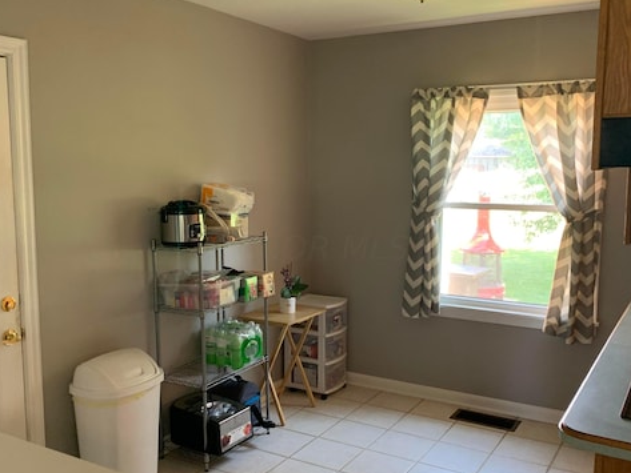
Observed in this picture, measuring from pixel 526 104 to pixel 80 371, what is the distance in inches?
114

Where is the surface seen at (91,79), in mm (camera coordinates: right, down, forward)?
(-1078, -757, 3058)

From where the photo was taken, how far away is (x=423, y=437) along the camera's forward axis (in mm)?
3760

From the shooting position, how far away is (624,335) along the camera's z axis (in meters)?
2.55

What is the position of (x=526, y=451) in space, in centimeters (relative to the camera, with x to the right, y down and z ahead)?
(120, 123, 356)

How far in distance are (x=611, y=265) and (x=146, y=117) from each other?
9.14ft

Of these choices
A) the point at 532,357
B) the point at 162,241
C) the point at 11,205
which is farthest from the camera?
the point at 532,357

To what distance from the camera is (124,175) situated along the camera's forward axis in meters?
3.25

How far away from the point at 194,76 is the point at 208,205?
2.49ft

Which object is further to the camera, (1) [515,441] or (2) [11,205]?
(1) [515,441]

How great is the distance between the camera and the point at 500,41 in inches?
154

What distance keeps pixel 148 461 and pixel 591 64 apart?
3247 mm

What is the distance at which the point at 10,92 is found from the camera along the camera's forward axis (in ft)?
8.87

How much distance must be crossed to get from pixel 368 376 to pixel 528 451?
1351 mm

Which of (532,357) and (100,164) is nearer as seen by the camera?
(100,164)

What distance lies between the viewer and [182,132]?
3.58m

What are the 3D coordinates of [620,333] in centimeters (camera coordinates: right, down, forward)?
(126, 40, 257)

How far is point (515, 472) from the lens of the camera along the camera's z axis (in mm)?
3313

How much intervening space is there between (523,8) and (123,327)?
290 centimetres

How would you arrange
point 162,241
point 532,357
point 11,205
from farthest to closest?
point 532,357 > point 162,241 > point 11,205

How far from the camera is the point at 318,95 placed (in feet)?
15.2

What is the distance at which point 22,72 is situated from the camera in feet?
8.99

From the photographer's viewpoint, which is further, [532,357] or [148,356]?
[532,357]
